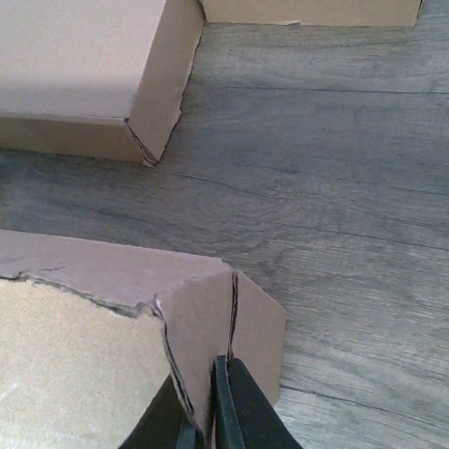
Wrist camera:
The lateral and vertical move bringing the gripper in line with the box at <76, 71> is 0.105 m to the left and 0.055 m up.
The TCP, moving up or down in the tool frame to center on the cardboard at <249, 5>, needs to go 0.105 m up.
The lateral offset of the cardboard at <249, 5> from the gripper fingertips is 0.035 m to the right.
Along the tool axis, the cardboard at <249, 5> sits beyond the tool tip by 0.331 m.
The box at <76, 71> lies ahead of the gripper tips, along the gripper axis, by 0.271 m.
